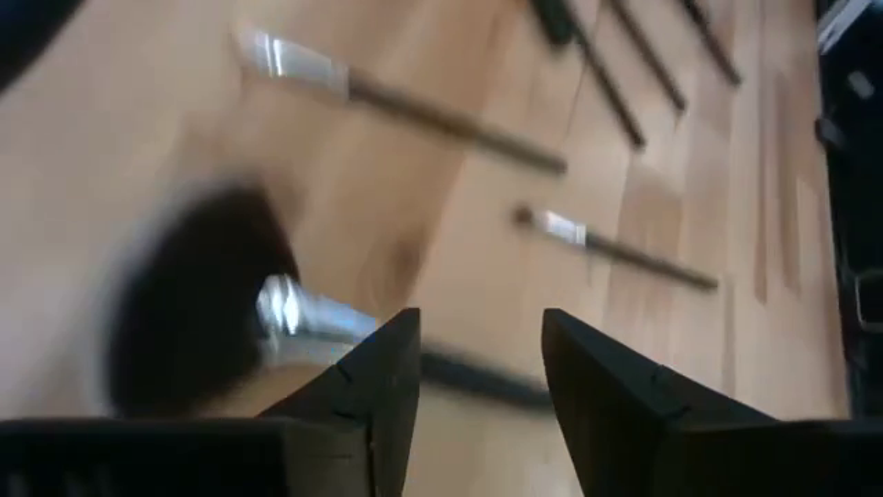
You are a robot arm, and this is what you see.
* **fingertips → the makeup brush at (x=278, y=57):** 11.1 centimeters
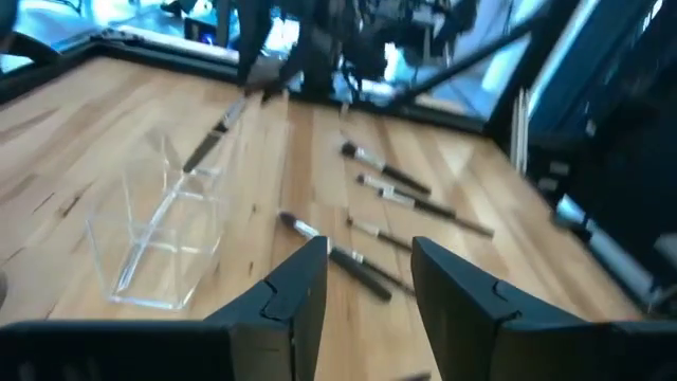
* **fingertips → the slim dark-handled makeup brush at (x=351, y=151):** 38.3 centimeters
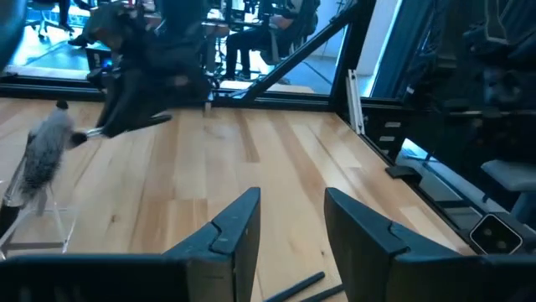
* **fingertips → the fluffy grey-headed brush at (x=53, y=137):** 18.5 centimeters
